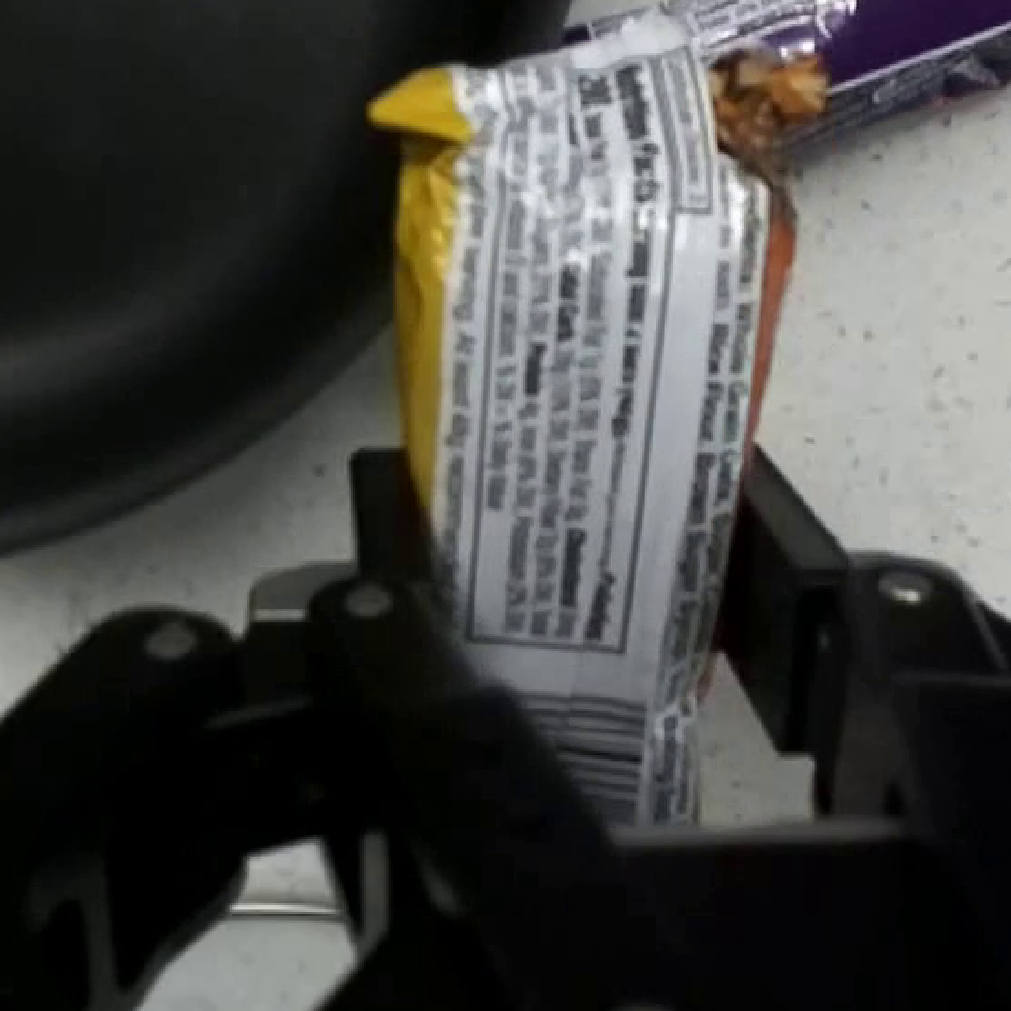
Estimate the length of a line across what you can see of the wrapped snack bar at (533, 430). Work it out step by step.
Physical size ≈ 3.8 cm
Endpoints: (405, 442), (758, 410)
Size in pixels = √((758 − 405)² + (442 − 410)²) = 354 px
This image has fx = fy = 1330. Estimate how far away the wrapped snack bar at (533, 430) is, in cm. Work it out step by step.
Distance = focal length × physical size / size in pixels = 1330 × 3.8 / 354 = 14.3 cm
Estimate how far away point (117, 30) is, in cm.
27.5
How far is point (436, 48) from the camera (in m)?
0.260
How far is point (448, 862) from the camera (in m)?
0.084
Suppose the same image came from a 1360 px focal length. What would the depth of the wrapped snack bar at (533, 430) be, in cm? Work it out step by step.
Distance = focal length × physical size / size in pixels = 1360 × 3.8 / 354 = 14.6 cm
